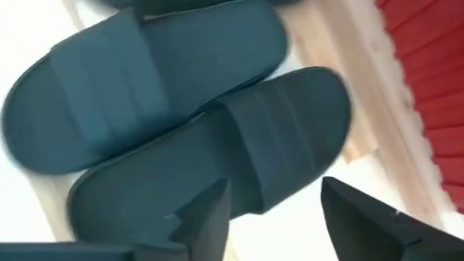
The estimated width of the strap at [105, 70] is 6.3 centimetres.
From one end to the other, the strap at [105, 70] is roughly 9.1 centimetres.
